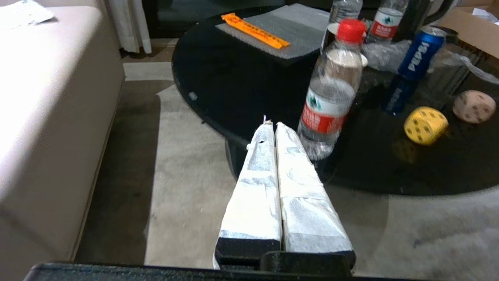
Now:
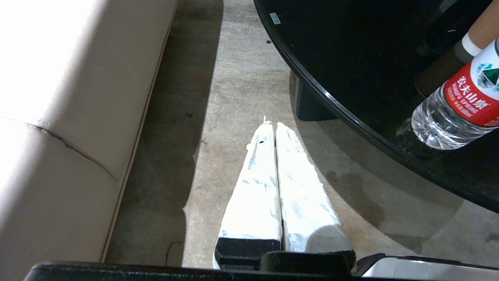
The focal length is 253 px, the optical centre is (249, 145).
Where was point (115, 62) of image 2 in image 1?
[62, 148]
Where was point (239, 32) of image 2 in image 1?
[176, 119]
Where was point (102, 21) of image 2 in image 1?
[51, 116]
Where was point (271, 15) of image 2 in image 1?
[190, 94]
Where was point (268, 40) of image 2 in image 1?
[202, 121]
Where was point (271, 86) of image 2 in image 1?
[210, 157]
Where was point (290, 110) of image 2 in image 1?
[230, 173]
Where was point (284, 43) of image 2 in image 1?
[201, 111]
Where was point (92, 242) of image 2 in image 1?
out of view
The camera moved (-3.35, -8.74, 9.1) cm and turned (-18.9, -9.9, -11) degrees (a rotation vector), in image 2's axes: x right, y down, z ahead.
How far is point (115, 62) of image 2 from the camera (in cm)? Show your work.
Same point in image 1: (62, 148)
Lens distortion: small
Corrected for the turn = (62, 148) rotated by (18.9, 9.9, 11) degrees = (123, 35)
Shift in y = 35 - 62 = -27 px
Pixels from centre = 35 - 145 = -110 px
Depth = (focal length * move down - pixels from centre * move ahead) / shift = (253 * (-8.74) - (-110) * 9.1) / (-27) = (-2211.22 - (-1001)) / (-27) = -1210.22 / (-27) = 44.8 cm
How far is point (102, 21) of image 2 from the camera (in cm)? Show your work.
Same point in image 1: (51, 116)
Lens distortion: small
Corrected for the turn = (51, 116) rotated by (18.9, 9.9, 11) degrees = (112, -1)
Shift in y = -1 - 21 = -22 px
Pixels from centre = -1 - 145 = -146 px
Depth = (focal length * move down - pixels from centre * move ahead) / shift = (253 * (-8.74) - (-146) * 9.1) / (-22) = (-2211.22 - (-1328.6)) / (-22) = -882.62 / (-22) = 40.1 cm
